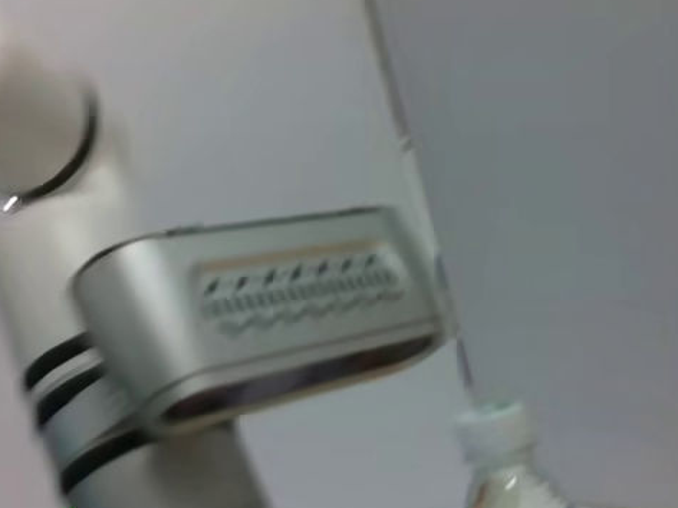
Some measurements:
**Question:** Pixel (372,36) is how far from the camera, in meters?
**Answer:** 0.951 m

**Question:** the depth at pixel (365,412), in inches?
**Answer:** 35.3 in

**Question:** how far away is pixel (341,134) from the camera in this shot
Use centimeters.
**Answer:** 92.4 cm

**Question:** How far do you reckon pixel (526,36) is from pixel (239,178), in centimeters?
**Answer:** 31.3 cm

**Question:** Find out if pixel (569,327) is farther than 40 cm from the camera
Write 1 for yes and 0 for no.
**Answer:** 1

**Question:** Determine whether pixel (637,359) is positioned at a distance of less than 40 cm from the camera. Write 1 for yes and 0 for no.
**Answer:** 0

